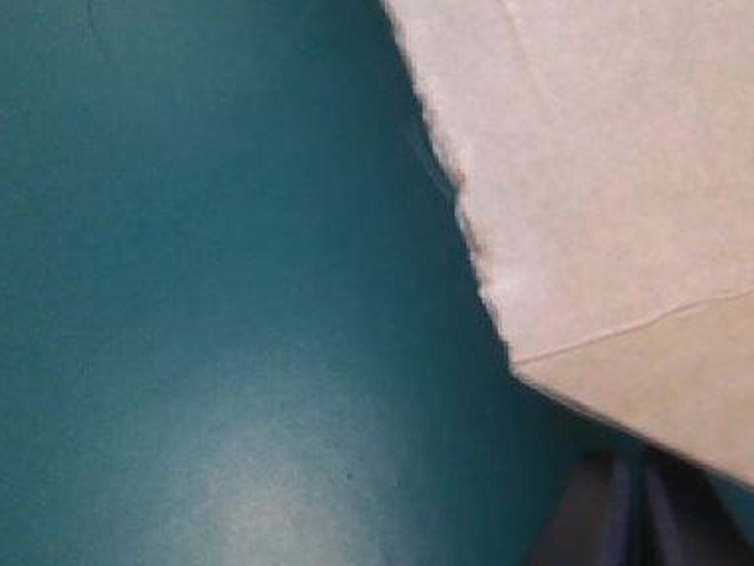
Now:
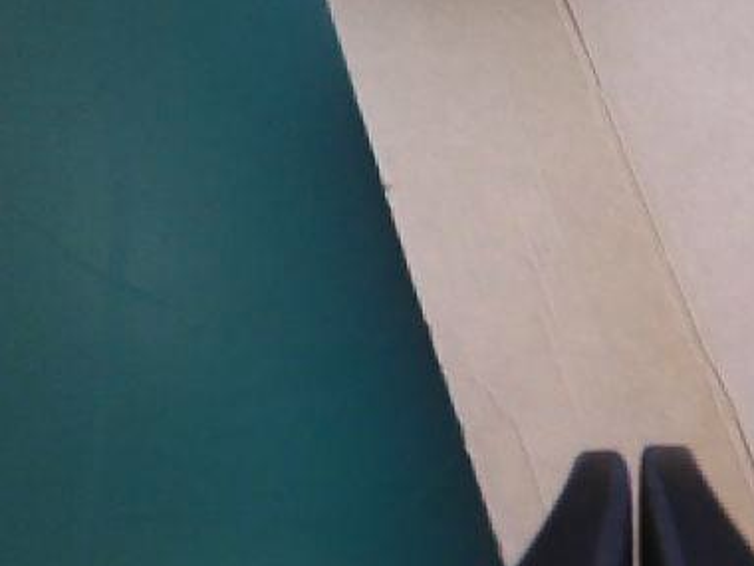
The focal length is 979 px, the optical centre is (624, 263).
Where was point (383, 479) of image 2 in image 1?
out of view
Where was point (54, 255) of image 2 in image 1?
out of view
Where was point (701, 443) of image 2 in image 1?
out of view
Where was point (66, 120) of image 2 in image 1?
out of view
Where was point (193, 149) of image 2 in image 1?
out of view
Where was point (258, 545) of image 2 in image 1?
[35, 101]
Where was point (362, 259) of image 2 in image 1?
out of view
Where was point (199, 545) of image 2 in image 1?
out of view
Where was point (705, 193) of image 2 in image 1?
out of view
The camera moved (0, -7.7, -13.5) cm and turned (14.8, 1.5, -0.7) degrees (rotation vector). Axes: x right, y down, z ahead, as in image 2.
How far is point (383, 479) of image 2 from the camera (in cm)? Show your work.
Same point in image 1: out of view, so can't triangulate
Depth by eye ≈ 33.8 cm
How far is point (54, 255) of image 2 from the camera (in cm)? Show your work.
Same point in image 1: out of view, so can't triangulate
Depth by eye ≈ 36.5 cm
